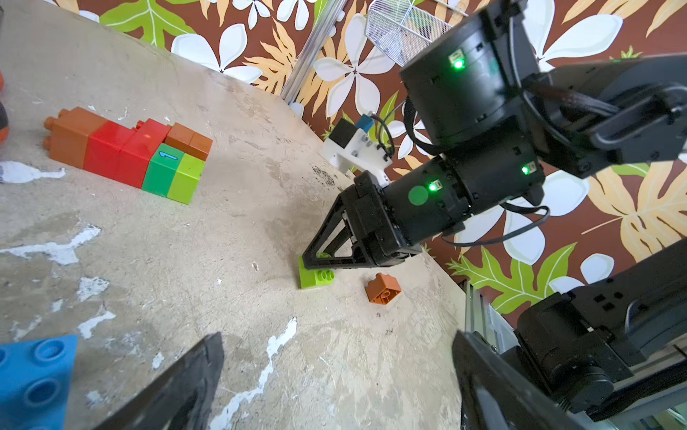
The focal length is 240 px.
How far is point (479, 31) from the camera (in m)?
0.14
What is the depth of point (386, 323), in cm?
29.9
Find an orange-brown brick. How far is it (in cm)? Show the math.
Position in the image: (77, 123)
Opposite edges: (57, 160), (81, 108)
Size in pixels = √((81 − 57)² + (160 − 108)²) = 57 px
Real size ≈ 4.2 cm
Distance = focal length × real size ÷ size in pixels = 240 × 4.2 ÷ 57 = 17.7 cm
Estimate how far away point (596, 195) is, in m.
0.47
